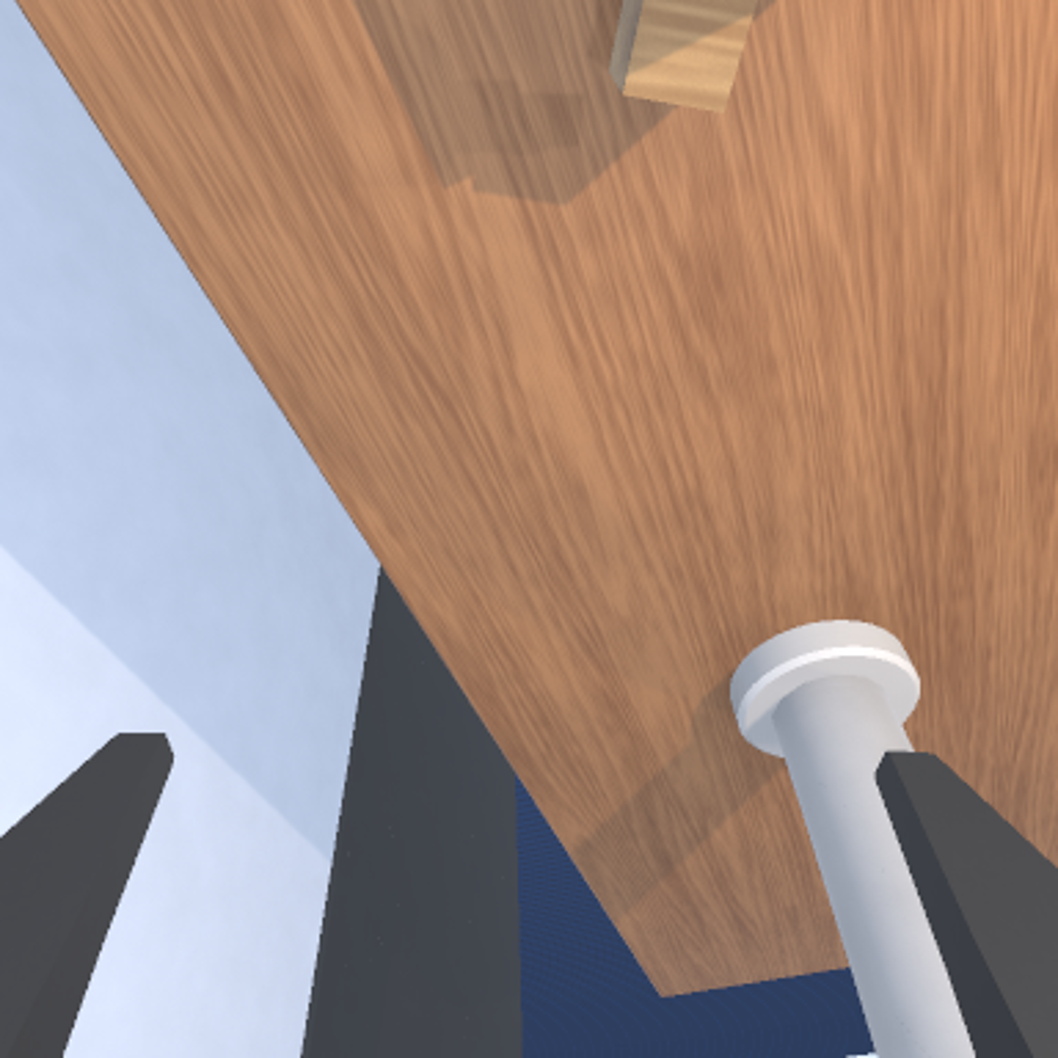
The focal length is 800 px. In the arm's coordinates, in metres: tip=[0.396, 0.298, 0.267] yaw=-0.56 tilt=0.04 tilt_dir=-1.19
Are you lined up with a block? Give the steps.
Block: at (681, 50)
Going straight down, the gripper lands at: (504, 216)
Offset right in the image ≈ 0.045 m
Offset up in the image ≈ 0.053 m
Image right, in the arm's axes = (cos(yaw), sin(yaw)) = (cos(-0.56), sin(-0.56)) = (0.847, -0.531)
Image up, in the arm's axes = (-sin(yaw), cos(yaw)) = (0.531, 0.847)
Move = offset right × image right + offset up × image up = 0.045 × (0.847, -0.531) + 0.053 × (0.531, 0.847) = (0.066, 0.021) m
Target = tip + move = (0.396, 0.298) + (0.066, 0.021) = (0.462, 0.319) m
Distance to move = √(0.066² + 0.021²) = 0.069 m
Lined up (within 0.02 m)? 0.069 ≥ 0.02, so no
